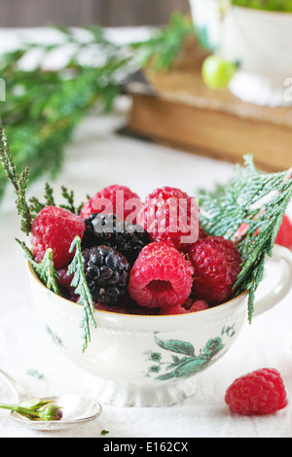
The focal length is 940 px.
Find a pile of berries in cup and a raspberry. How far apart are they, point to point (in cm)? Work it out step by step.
Pile of berries in cup: at (140, 253), depth ≈ 33.8 cm
Raspberry: at (214, 268), depth ≈ 34.3 cm
Difference in the image plane ≈ 2.8 cm
Depth difference = 34.3 − 33.8 = 0.5 cm
Straight-line distance = √(difference in the image plane² + depth difference²) = √(2.8² + 0.5²) = 2.8 cm
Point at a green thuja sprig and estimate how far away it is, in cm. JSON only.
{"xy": [82, 291], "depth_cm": 32.4}
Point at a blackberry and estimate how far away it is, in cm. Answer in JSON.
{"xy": [115, 235], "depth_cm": 34.5}
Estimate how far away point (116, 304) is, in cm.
33.4
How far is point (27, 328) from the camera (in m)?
0.409
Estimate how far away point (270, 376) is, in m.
0.356
